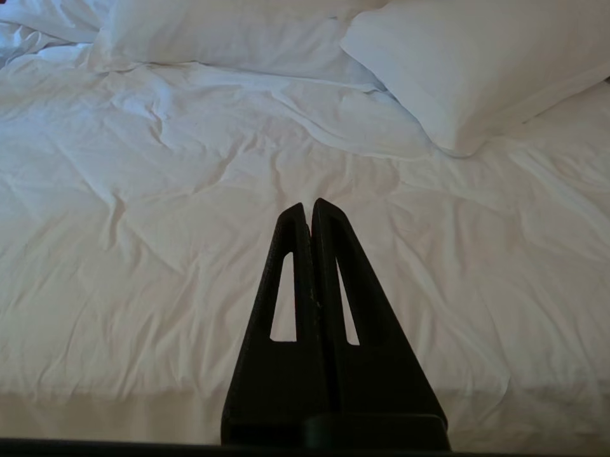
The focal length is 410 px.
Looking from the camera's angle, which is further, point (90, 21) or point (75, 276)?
point (90, 21)

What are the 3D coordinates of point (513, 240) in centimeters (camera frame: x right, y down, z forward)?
(29.3, 1.7, 59.5)

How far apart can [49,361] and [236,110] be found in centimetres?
61.5

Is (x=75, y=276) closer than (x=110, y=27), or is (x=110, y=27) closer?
(x=75, y=276)

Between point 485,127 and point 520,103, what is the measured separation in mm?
112

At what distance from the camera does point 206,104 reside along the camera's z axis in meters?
0.900

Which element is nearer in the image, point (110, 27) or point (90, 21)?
point (110, 27)

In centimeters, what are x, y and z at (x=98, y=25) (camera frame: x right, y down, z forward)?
(-59.6, -58.9, 114.0)

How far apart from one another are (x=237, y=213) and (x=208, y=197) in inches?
2.62

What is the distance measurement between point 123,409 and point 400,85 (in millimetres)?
744

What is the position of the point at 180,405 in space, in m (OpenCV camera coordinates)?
(-0.137, 0.197, 0.442)

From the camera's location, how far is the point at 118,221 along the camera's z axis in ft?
1.971

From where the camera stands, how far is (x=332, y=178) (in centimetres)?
70.2

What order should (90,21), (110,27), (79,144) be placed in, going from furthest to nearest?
1. (90,21)
2. (110,27)
3. (79,144)

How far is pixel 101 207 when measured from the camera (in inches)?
24.60

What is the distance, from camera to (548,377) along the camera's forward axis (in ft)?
1.532

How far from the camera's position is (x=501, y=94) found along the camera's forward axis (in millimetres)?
766

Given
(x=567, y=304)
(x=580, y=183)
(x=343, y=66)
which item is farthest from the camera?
(x=343, y=66)

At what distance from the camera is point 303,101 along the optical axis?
0.913 metres

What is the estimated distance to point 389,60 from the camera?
0.862 meters

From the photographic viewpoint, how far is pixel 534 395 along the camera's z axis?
467 mm

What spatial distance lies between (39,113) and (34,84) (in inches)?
7.16

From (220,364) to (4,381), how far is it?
25.7 cm
